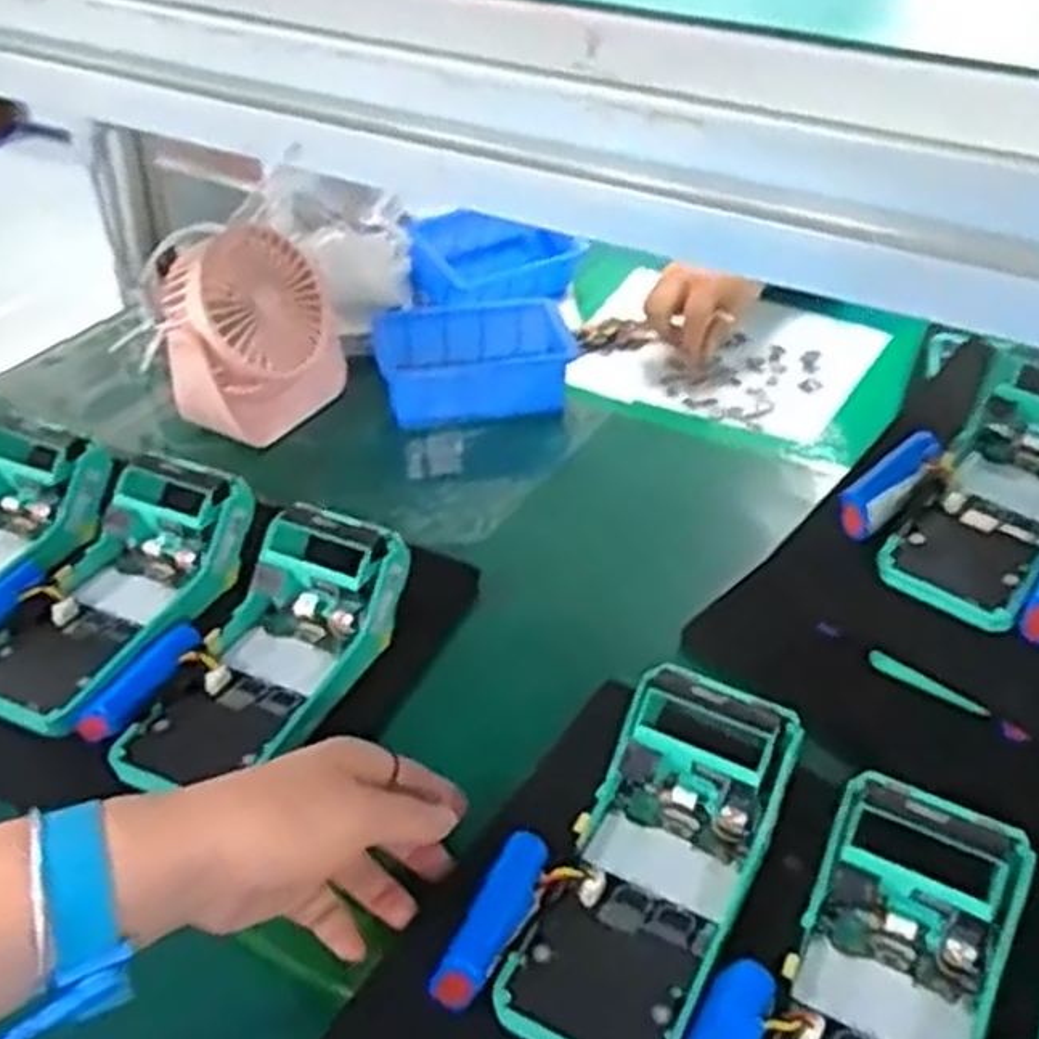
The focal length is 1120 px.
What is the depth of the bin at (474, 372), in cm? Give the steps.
Endpoints: (378, 371), (576, 347)
Actual size ≈ 15.5 cm
Size in the image = √((576 − 378)² + (371 − 347)²) = 199 px
Distance from the camera = focal length × actual size / size in the image = 1120 × 15.5 / 199 = 87.2 cm
